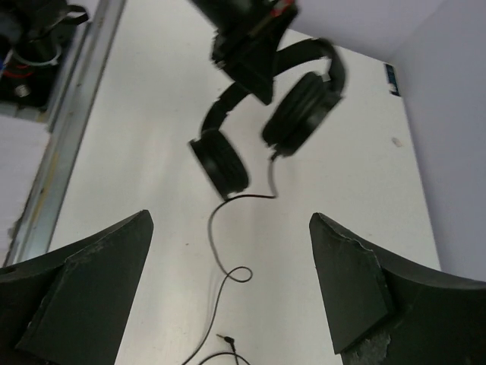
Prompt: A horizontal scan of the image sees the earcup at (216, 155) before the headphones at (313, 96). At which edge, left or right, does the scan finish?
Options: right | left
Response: right

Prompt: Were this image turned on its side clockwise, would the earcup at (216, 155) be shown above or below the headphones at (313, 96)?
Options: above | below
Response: above

